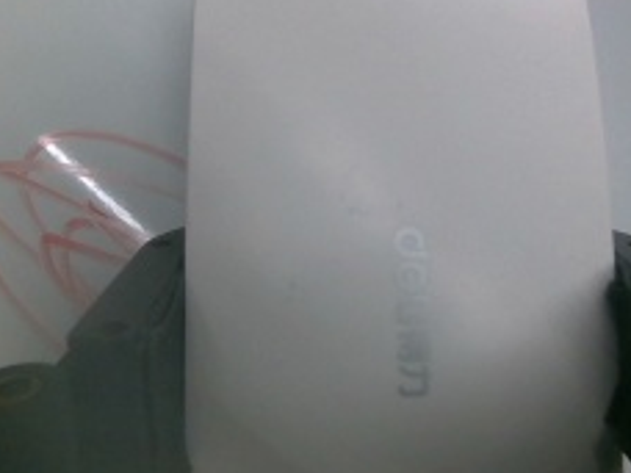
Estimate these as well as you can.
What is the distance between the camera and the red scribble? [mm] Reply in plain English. The distance between the lens and the red scribble is 110 mm.
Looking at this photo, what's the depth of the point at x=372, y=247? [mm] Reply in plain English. Relative to the camera, the point at x=372, y=247 sits at a depth of 78 mm.
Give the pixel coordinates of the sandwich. I can't tell, because I don't see any sandwich.
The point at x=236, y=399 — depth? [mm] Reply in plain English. The photo places the point at x=236, y=399 at a depth of 78 mm.
